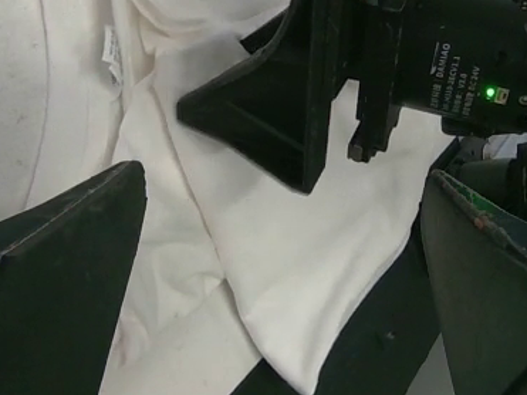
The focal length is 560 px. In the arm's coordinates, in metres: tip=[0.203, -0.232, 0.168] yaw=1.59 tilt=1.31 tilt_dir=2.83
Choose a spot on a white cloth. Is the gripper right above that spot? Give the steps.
White cloth: at (300, 257)
Spot straight below the gripper: (25, 208)
Error right in the image: about 0.189 m
Error up in the image: about -0.018 m
Image right, in the arm's axes = (cos(yaw), sin(yaw)) = (cos(1.59), sin(1.59)) = (-0.019, 1.000)
Image up, in the arm's axes = (-sin(yaw), cos(yaw)) = (-1.000, -0.019)
Move = error right * image right + error up * image up = 0.189 * (-0.019, 1.000) + (-0.018) * (-1.000, -0.019) = (0.014, 0.189) m
New position = tip + move = (0.203, -0.232) + (0.014, 0.189) = (0.217, -0.043) m
Distance to move = sqrt(0.014^2 + 0.189^2) = 0.190 m
Lined up (within 0.02 m)? 0.190 >= 0.02, so no
